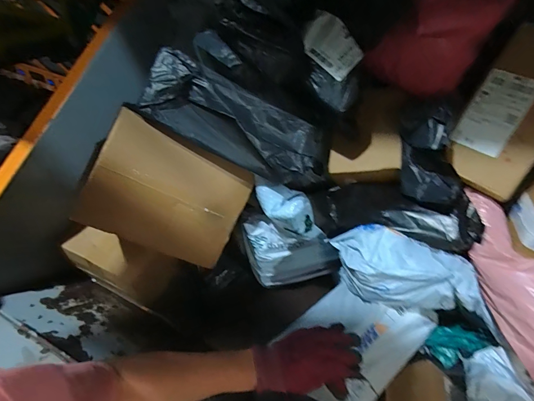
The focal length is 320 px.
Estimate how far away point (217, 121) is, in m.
0.51
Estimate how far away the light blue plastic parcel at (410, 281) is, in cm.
52.7
